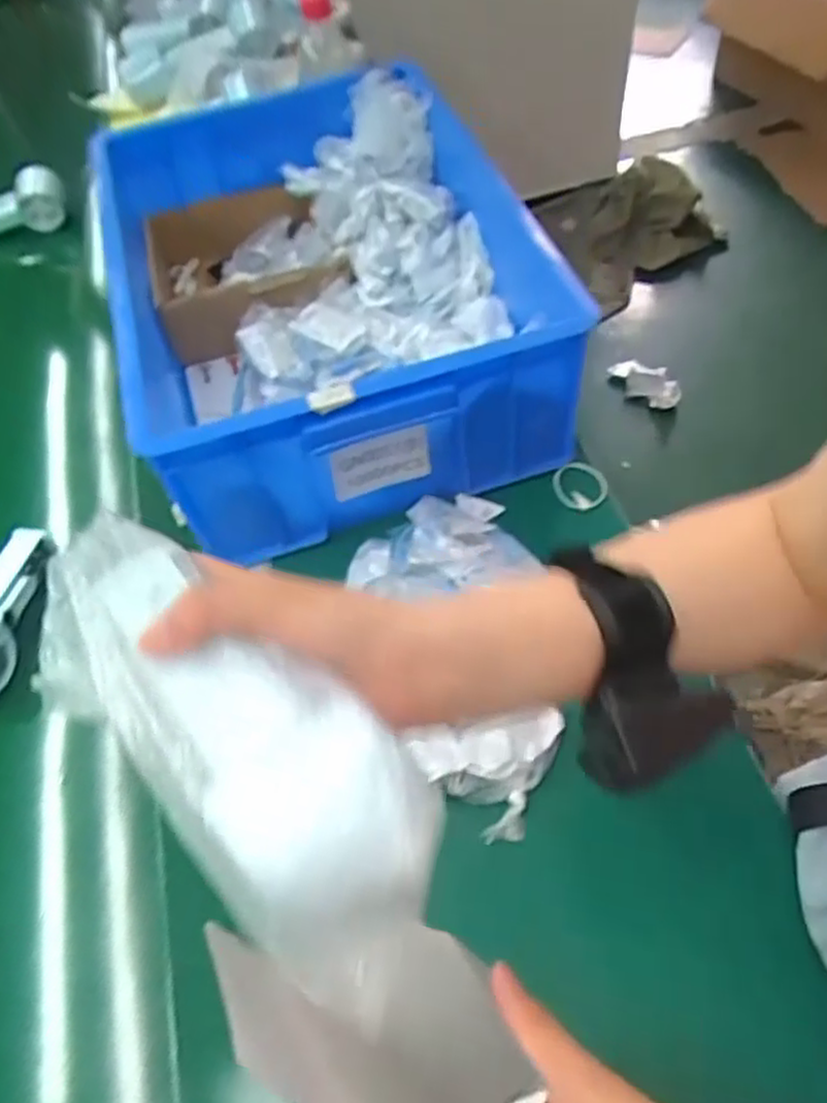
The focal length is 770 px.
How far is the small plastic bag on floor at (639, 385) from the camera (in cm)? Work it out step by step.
Endpoints: (607, 374), (681, 392)
Physical span: about 17.3 cm
Apparent span = sqrt((681 - 607)^2 + (392 - 374)^2) = 76 px
Depth = focal length * physical span / apparent span = 770 * 17.3 / 76 = 175.3 cm
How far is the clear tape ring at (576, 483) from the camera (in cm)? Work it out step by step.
Endpoints: (552, 487), (608, 487)
Physical span: about 4.9 cm
Apparent span = 608 - 552 = 56 px
Depth = focal length * physical span / apparent span = 770 * 4.9 / 56 = 67.4 cm
